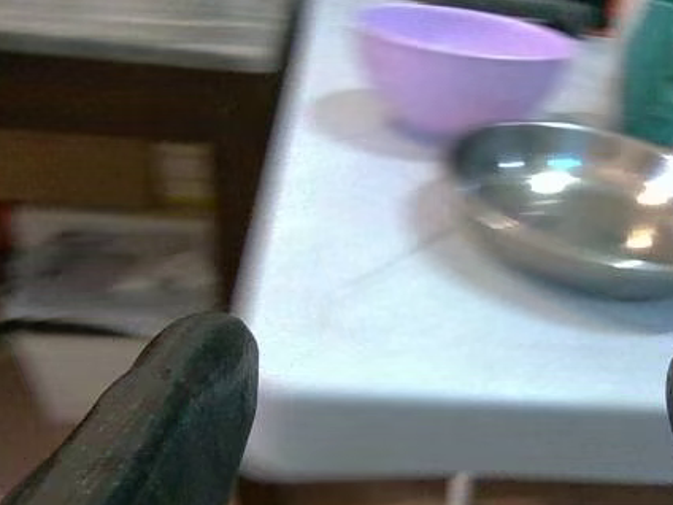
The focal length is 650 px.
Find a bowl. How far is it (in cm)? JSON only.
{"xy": [451, 70], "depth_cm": 35.8}
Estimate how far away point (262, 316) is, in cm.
24.3
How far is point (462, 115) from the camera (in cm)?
38.0
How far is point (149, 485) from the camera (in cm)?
6.4
